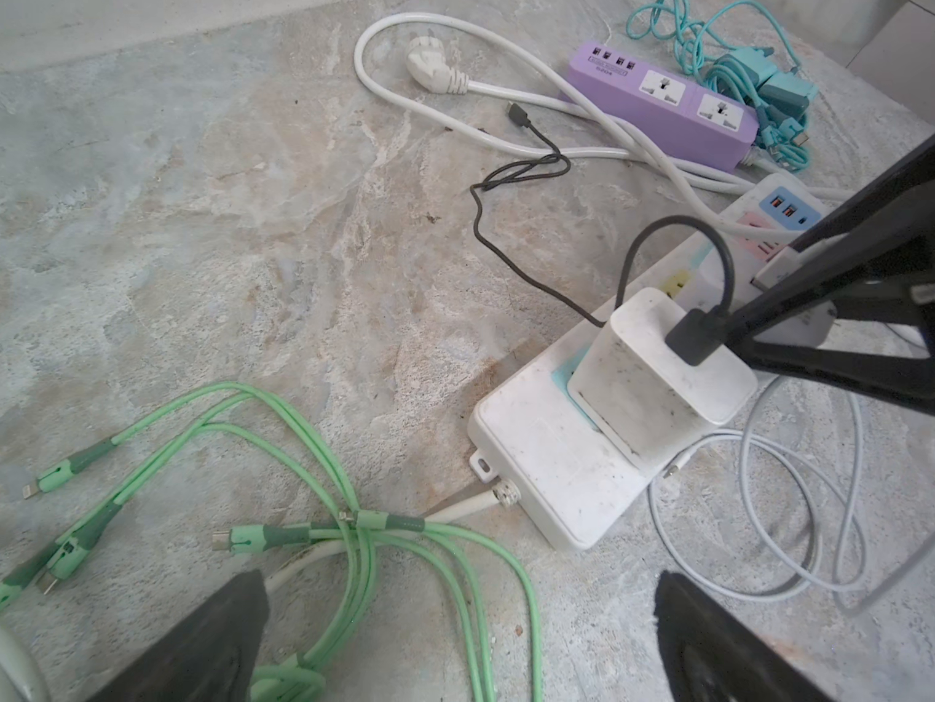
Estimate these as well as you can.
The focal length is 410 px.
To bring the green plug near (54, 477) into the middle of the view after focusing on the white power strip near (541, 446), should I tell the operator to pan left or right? left
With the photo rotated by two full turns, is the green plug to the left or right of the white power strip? left
